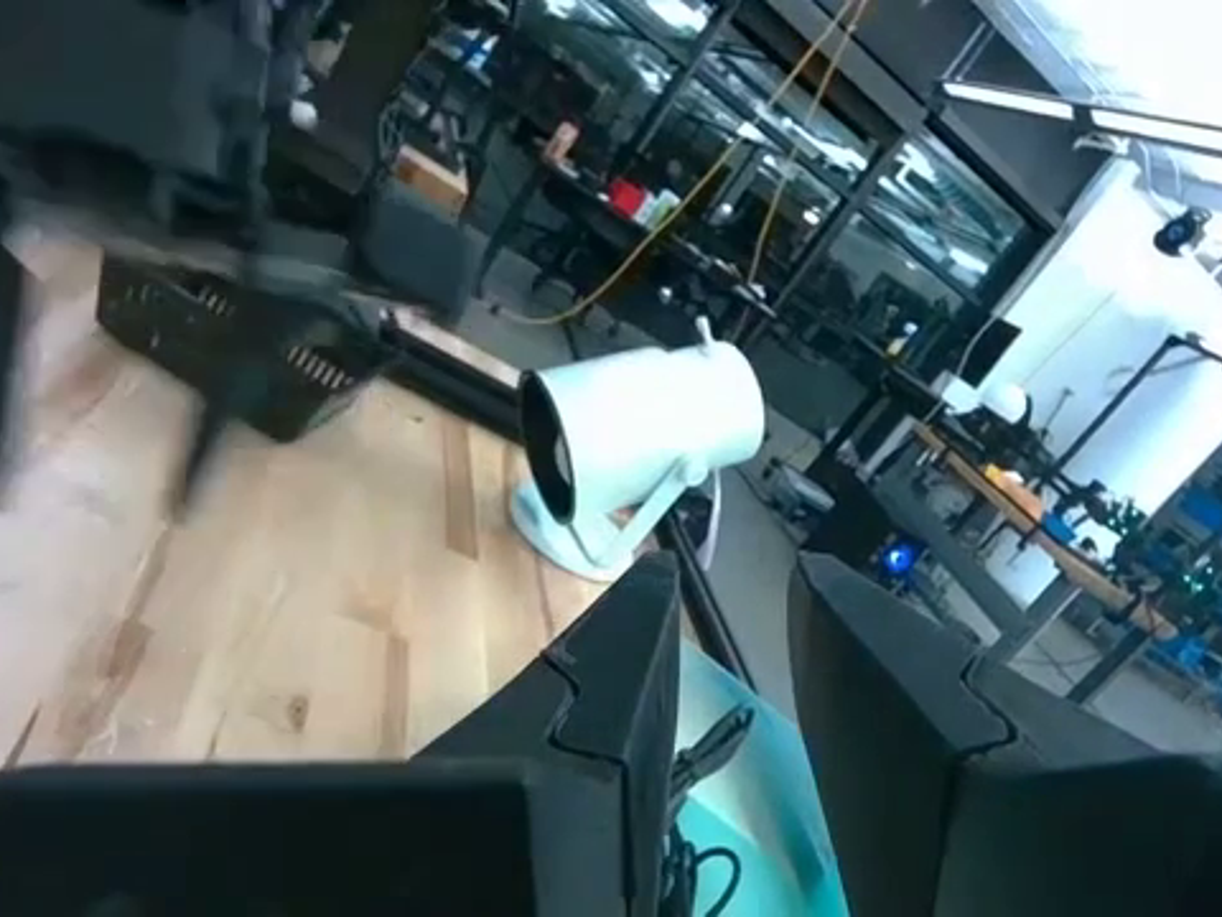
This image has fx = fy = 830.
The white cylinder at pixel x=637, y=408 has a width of 8.9 cm.
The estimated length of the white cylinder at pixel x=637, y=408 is 17.1 cm.
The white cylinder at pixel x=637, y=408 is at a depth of 54.6 cm.
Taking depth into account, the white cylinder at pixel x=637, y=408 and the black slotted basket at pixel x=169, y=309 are 27.8 cm apart.
